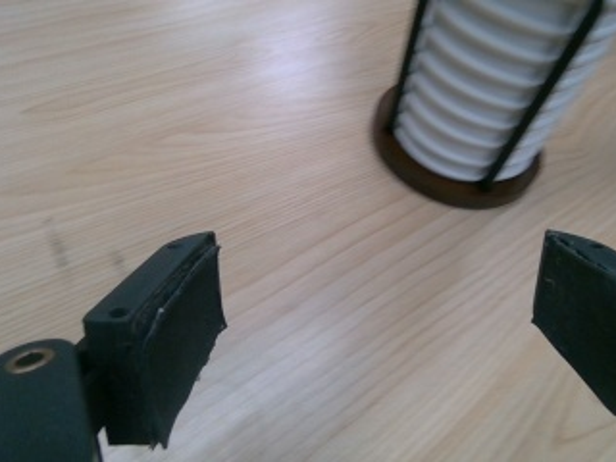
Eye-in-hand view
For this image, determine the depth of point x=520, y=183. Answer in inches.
Approx. 9 inches

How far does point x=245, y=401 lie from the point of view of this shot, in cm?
Approx. 16 centimeters

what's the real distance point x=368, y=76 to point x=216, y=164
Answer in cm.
Approx. 13 centimeters

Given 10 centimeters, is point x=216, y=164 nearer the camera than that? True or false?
False

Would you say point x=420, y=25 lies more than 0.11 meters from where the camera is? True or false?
True

